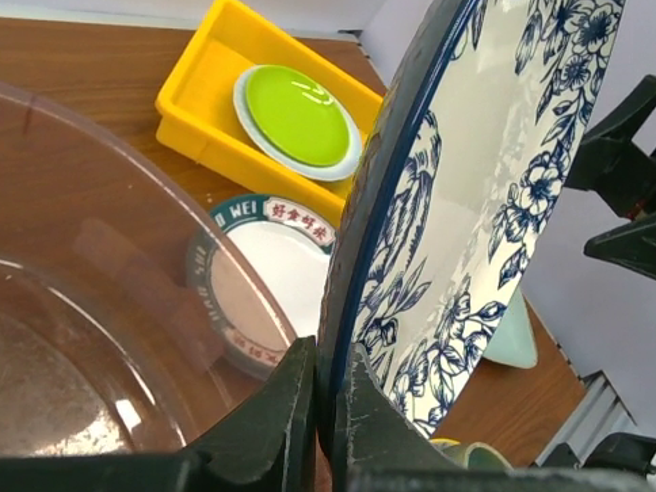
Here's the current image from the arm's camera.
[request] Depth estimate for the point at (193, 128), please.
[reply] 54.4 centimetres.
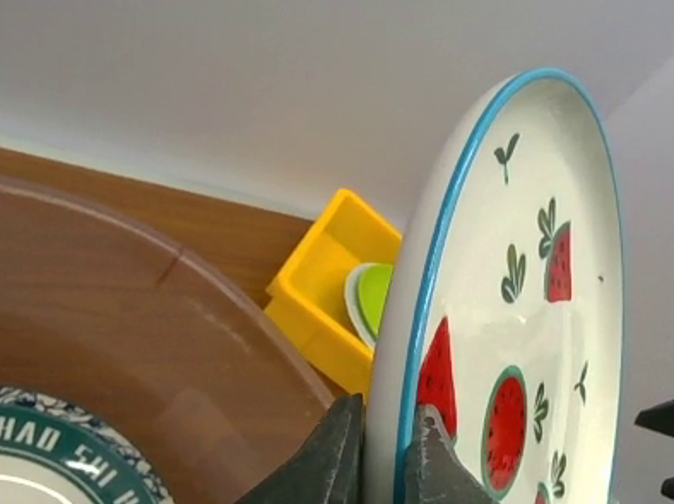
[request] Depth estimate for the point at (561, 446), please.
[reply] 25.2 centimetres.
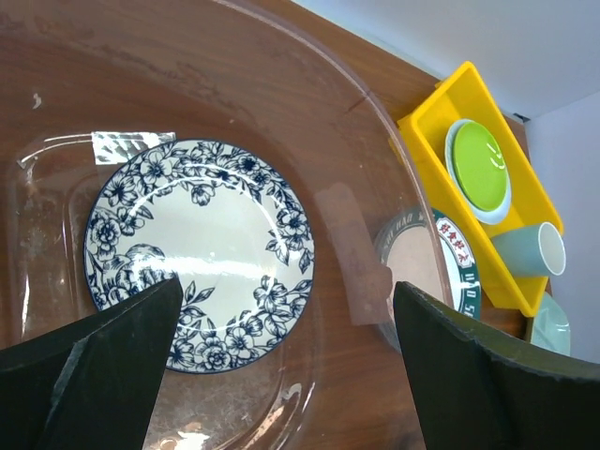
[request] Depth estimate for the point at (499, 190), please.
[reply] 62.4 centimetres.
